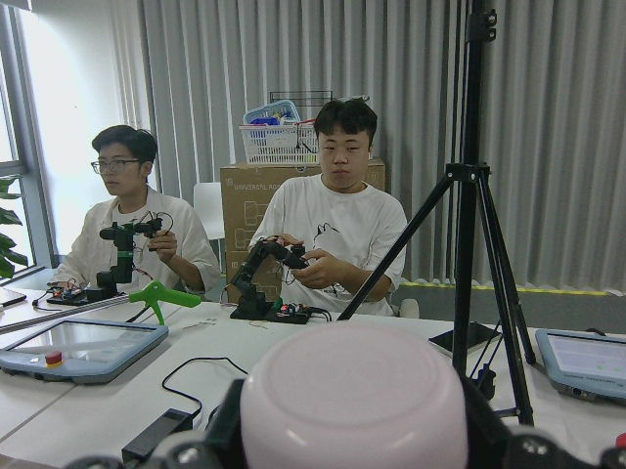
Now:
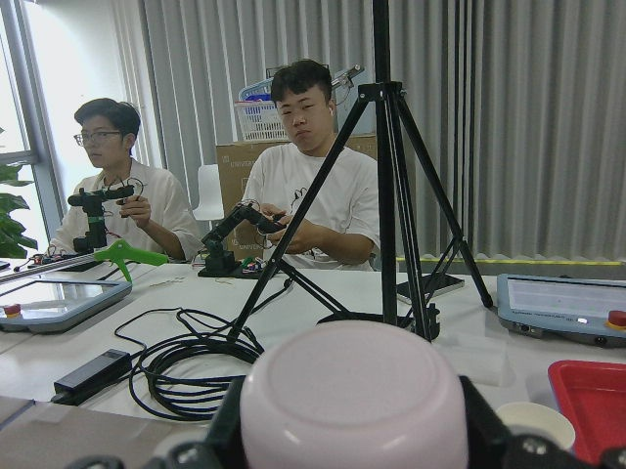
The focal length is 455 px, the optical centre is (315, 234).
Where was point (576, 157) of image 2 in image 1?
[567, 190]
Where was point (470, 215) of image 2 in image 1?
hidden
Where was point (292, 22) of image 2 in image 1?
[295, 46]
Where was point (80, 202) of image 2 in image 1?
[112, 236]
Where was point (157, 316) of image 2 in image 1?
[202, 365]
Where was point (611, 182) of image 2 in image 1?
[600, 215]
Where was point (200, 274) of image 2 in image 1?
[232, 315]
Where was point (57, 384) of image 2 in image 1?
[125, 451]
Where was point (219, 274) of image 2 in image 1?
[252, 316]
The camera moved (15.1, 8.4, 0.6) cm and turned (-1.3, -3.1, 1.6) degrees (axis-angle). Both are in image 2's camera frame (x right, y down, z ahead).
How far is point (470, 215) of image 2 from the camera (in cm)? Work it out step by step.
Match in image 1: hidden, so can't triangulate
Estimated depth ≈ 326.0 cm
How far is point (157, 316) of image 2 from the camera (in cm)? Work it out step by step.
Match in image 1: (202, 365)
Lens distortion: small
With the camera's turn undone = (202, 365) rotated by (1.3, 3.1, -1.6) degrees = (232, 355)
Disparity in x = 232 - 157 = 75 px
Pixels from centre = 232 - 315 = -83 px
Depth = (focal length * move right - pixels from centre * move ahead) / disparity = (455 * 15.1 - (-83) * 0.6) / 75 = (6870.5 - (-49.8)) / 75 = 6920.3 / 75 = 92.3 cm
